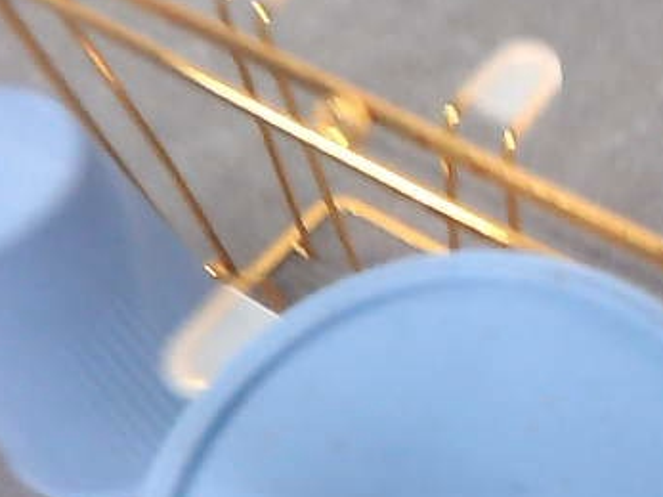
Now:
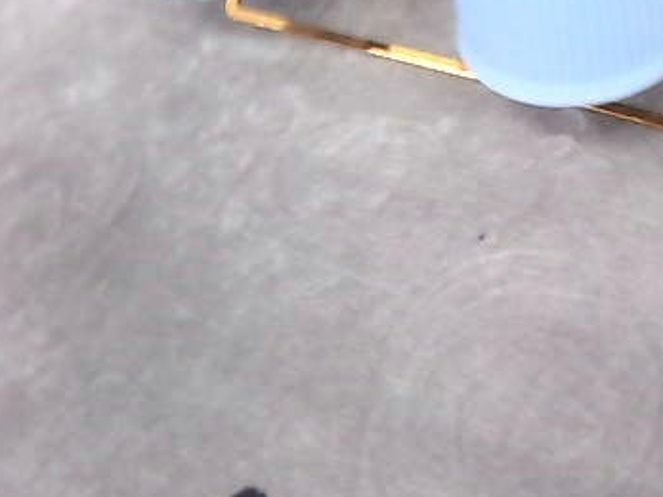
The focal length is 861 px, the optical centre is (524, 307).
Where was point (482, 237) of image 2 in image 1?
out of view
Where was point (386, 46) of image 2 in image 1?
out of view
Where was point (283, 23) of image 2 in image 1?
hidden
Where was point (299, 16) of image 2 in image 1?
hidden
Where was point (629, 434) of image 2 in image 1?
out of view
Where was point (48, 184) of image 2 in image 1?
out of view
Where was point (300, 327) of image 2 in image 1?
out of view
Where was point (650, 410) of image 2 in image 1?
out of view
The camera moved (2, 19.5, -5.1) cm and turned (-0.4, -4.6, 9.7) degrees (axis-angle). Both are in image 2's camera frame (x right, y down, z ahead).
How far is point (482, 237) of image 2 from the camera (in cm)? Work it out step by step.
Same point in image 1: out of view, so can't triangulate
Depth ≈ 29.9 cm
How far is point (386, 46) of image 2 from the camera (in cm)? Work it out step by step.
Same point in image 1: out of view, so can't triangulate
Depth ≈ 35.4 cm
